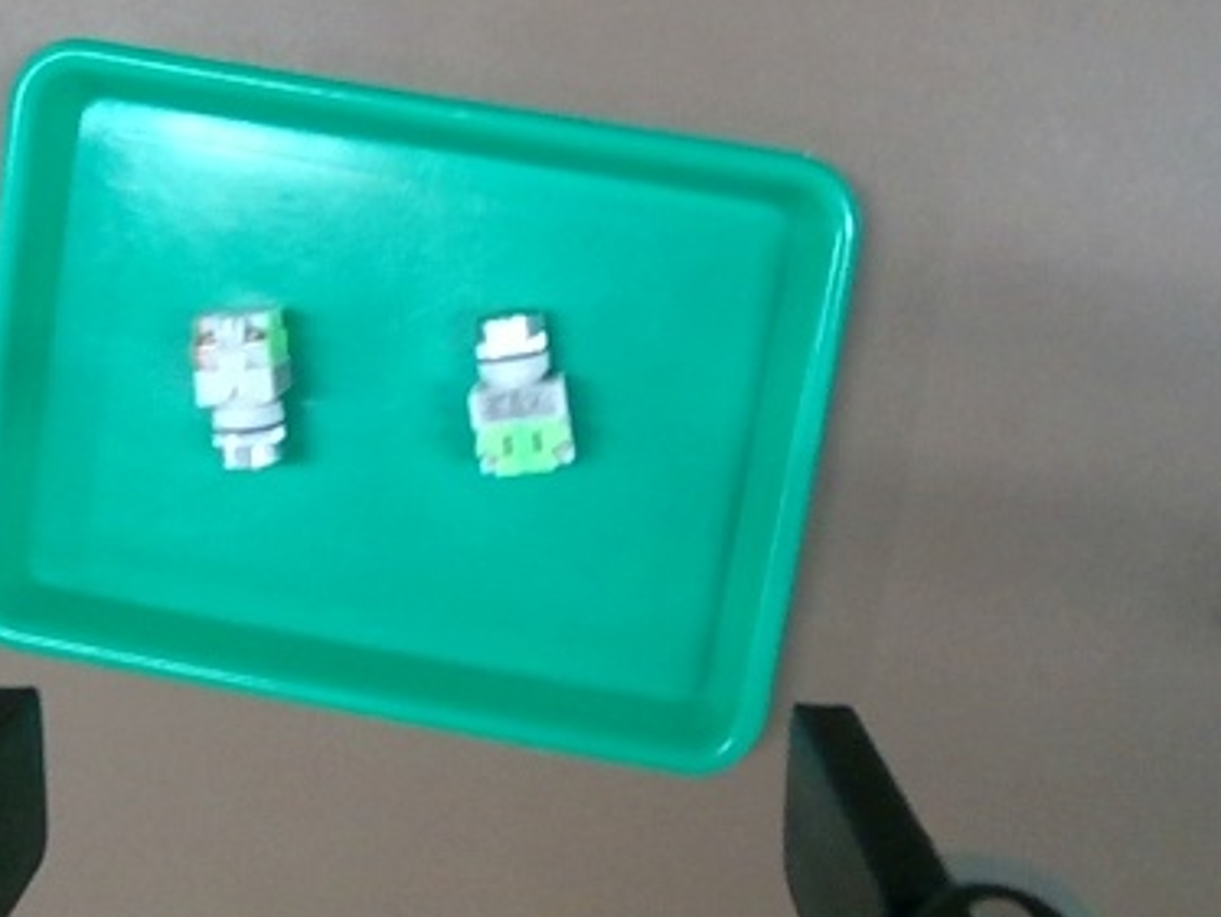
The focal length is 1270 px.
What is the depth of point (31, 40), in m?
0.522
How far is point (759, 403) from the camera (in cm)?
51.9
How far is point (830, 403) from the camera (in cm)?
52.0
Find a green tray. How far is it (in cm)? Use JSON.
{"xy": [592, 608], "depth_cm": 53.4}
